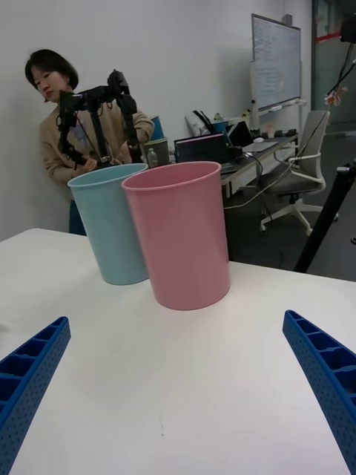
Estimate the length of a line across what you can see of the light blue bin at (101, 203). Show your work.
Real size ≈ 24.3 cm
Edges: (107, 168), (108, 282)
Size in pixels = √((108 - 107)² + (282 - 168)²) = 114 px
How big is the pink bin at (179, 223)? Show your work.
Real size ≈ 26.4 cm
Edges: (170, 165), (190, 309)
Size in pixels = √((190 - 170)² + (309 - 165)²) = 145 px
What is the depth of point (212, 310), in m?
0.481
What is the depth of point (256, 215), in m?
2.780
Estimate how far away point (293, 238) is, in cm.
227.3
